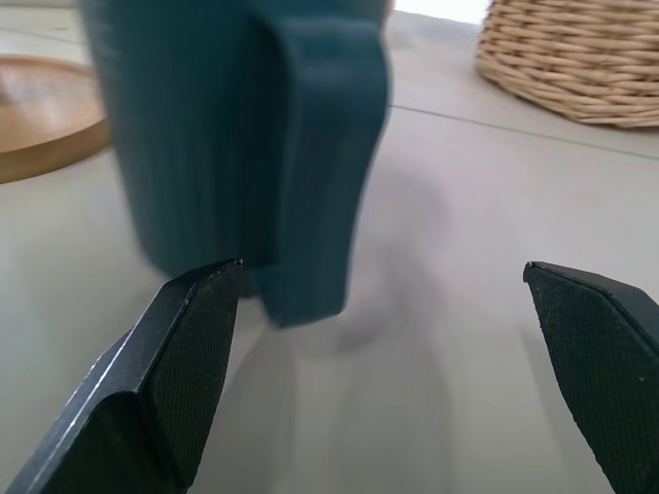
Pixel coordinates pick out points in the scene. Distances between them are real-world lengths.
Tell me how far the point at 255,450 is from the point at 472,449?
50 millimetres

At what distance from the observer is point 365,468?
90 millimetres

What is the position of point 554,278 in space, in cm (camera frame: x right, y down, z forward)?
(5.1, 0.7, 8.9)

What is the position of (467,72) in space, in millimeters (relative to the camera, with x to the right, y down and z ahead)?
(134, -162, 376)

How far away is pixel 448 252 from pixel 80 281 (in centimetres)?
12.5

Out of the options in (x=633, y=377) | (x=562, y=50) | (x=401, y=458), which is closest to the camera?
(x=633, y=377)

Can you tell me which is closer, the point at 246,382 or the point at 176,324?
the point at 176,324

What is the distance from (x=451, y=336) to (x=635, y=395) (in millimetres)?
58

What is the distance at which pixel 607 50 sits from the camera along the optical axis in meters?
0.266

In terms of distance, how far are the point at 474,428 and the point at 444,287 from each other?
0.049m

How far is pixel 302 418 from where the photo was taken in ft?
0.319

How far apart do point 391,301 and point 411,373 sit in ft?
0.086

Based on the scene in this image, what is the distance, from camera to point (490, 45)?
305 millimetres

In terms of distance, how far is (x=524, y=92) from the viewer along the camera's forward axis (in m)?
0.304

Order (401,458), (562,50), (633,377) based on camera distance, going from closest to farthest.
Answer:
(633,377) → (401,458) → (562,50)

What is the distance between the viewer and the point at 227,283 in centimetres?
8.7

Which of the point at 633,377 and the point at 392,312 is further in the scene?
the point at 392,312

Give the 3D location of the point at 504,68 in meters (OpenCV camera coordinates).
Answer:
(0.137, -0.136, 0.306)

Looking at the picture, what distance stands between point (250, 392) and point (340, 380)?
0.023m

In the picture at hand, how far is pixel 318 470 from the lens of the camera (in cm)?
8.8

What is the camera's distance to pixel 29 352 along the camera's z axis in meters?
0.103

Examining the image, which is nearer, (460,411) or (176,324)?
(176,324)

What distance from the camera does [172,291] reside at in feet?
0.241
